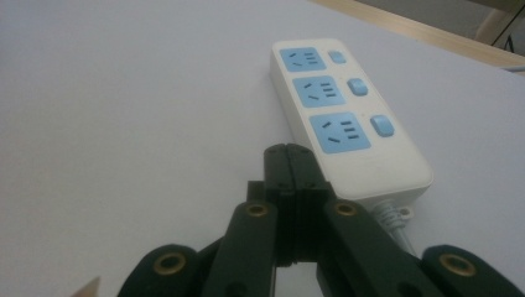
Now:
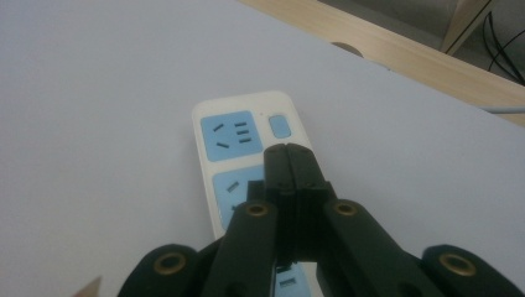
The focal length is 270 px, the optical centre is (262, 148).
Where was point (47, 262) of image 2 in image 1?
[170, 135]
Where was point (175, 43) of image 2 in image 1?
[247, 18]
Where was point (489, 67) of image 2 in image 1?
hidden
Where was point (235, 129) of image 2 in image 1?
[305, 56]
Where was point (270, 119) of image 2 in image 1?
[329, 52]
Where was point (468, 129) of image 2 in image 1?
[490, 81]
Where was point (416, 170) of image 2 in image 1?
[445, 104]
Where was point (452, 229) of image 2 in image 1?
[478, 142]
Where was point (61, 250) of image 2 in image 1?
[179, 129]
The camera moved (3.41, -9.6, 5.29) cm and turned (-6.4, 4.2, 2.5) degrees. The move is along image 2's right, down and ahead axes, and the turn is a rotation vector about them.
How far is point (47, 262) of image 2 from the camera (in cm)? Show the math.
Same point in image 1: (170, 135)
Lens distortion: small
With the camera's turn undone = (170, 135) rotated by (6.4, -4.2, -2.5) degrees = (145, 108)
Disparity in y = 108 - 262 = -154 px
Pixels from centre = 108 - 148 = -40 px
Depth = (focal length * move down - pixels from centre * move ahead) / disparity = (270 * (-9.6) - (-40) * 5.29) / (-154) = (-2592 - (-211.6)) / (-154) = -2380.4 / (-154) = 15.5 cm
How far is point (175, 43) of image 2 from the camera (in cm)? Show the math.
Same point in image 1: (247, 18)
Lens distortion: small
With the camera's turn undone = (247, 18) rotated by (6.4, -4.2, -2.5) degrees = (219, -21)
Disparity in y = -21 - 43 = -64 px
Pixels from centre = -21 - 148 = -169 px
Depth = (focal length * move down - pixels from centre * move ahead) / disparity = (270 * (-9.6) - (-169) * 5.29) / (-64) = (-2592 - (-894.01)) / (-64) = -1697.99 / (-64) = 26.5 cm
